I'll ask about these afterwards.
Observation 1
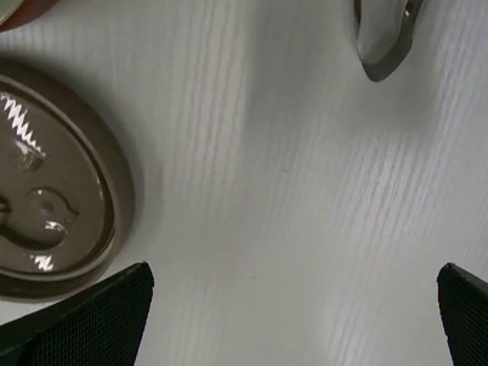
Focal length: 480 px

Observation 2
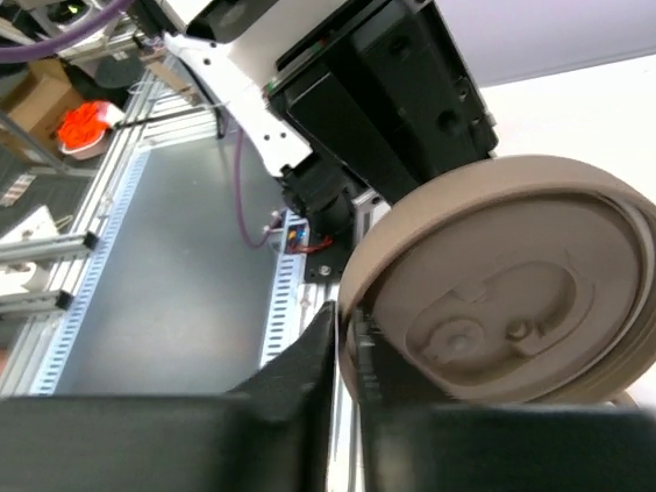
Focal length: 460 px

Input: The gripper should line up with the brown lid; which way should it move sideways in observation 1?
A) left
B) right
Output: A
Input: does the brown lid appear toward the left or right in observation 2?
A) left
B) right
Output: B
